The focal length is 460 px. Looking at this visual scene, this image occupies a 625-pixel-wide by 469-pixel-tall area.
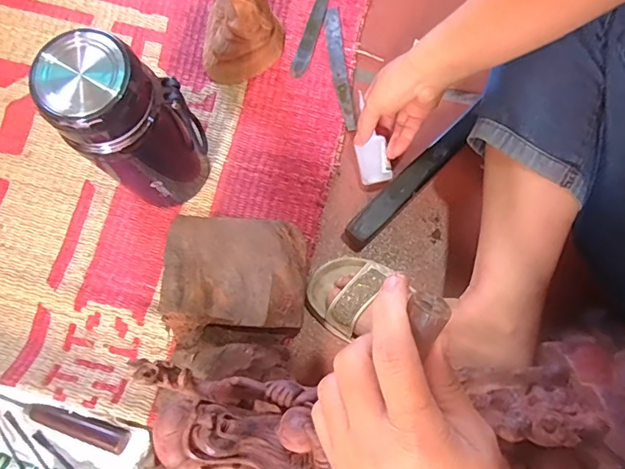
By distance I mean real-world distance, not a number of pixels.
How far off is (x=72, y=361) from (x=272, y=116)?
364 millimetres

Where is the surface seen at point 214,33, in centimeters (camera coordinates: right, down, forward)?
(-12.0, -24.6, 56.3)

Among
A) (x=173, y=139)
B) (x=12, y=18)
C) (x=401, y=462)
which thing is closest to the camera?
(x=401, y=462)

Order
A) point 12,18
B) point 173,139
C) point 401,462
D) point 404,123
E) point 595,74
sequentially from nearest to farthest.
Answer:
point 401,462 < point 595,74 < point 173,139 < point 404,123 < point 12,18

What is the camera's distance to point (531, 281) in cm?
39.8

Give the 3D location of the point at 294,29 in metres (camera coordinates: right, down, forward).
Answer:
(-0.023, -0.265, 0.595)

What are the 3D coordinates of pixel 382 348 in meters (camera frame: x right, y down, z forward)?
(0.031, 0.051, 0.205)

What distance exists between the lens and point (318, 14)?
0.597 meters

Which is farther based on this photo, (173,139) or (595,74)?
(173,139)

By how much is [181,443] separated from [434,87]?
370 mm

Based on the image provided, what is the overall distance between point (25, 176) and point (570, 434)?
616mm

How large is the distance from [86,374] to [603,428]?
0.485 m

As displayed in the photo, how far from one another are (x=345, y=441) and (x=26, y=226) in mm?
491

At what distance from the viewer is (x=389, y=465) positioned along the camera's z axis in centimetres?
20.4

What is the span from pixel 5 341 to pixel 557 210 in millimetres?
578

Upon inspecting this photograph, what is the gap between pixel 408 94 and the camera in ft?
1.469

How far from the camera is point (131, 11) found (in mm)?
603

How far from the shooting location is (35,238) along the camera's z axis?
1.779ft

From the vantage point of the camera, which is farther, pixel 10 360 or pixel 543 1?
pixel 10 360

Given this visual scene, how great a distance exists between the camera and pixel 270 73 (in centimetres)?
58.5

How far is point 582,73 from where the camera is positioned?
1.202ft

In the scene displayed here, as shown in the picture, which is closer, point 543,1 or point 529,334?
point 543,1

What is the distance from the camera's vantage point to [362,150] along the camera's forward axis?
20.73 inches
